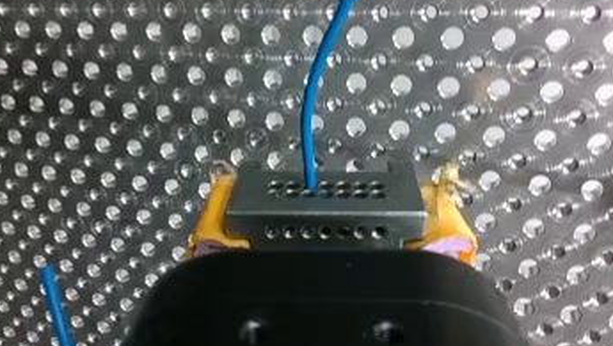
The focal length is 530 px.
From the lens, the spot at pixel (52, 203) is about 13 in away.
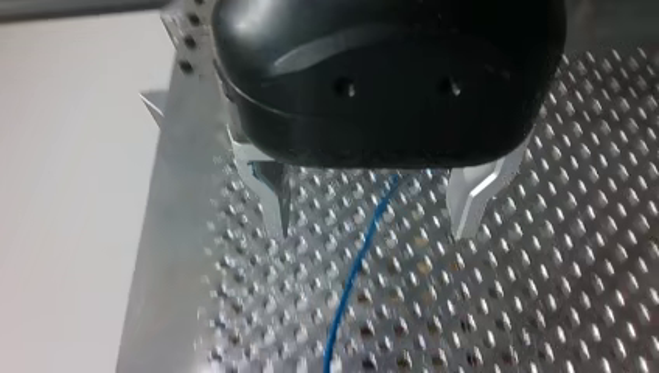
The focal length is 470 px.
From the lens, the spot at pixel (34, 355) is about 12 in away.
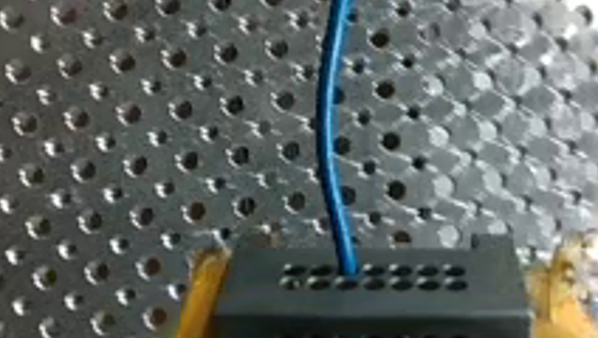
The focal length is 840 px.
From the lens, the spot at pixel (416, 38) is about 13 in away.
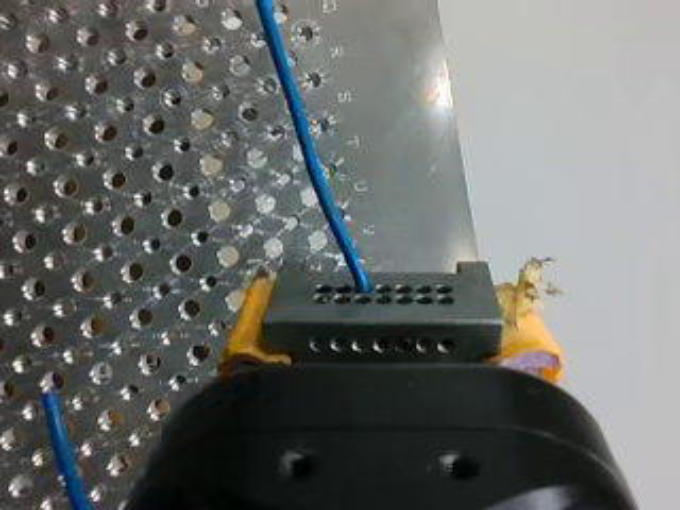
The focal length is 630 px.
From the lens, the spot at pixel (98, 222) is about 11 in away.
